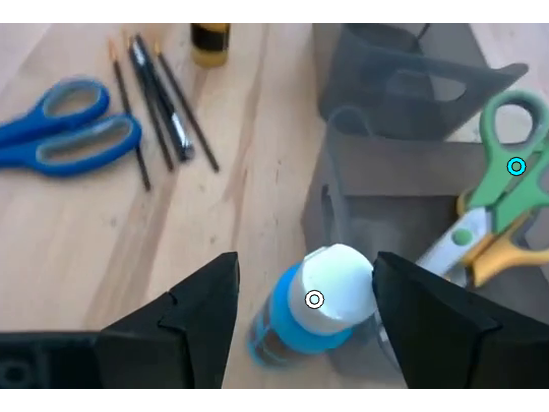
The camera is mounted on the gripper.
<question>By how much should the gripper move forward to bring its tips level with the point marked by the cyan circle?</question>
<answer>About 10.5 centimeters</answer>
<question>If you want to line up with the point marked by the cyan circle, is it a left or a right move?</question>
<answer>Right</answer>
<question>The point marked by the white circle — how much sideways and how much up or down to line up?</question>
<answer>0.2 centimeters to the right, 0.6 centimeters down</answer>
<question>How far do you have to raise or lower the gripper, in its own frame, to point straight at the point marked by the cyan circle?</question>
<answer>0.9 centimeters up</answer>
